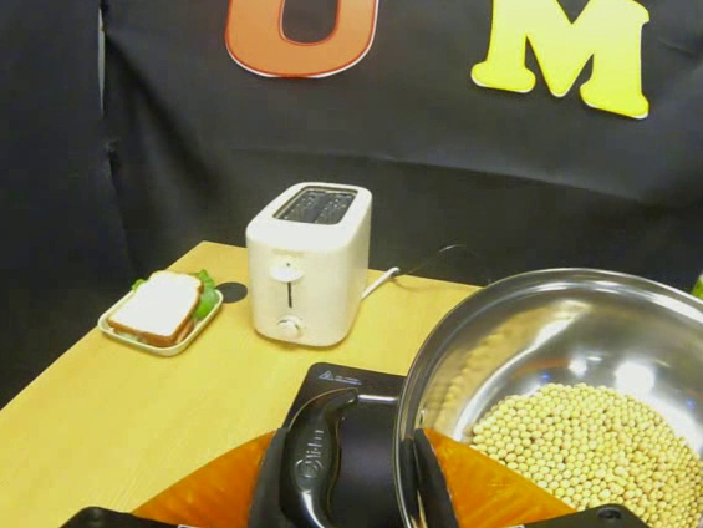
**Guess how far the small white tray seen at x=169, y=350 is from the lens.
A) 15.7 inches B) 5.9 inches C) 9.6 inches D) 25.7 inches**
A)

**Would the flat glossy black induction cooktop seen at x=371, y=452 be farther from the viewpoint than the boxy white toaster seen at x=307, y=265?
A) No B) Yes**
A)

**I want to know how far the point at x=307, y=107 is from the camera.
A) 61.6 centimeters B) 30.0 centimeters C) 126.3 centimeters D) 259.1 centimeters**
A)

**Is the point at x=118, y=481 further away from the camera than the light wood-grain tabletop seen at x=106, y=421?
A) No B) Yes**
A)

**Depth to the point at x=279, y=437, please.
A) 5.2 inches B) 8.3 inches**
A)

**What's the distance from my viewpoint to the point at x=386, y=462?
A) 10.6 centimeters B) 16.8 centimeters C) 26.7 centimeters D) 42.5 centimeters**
C)

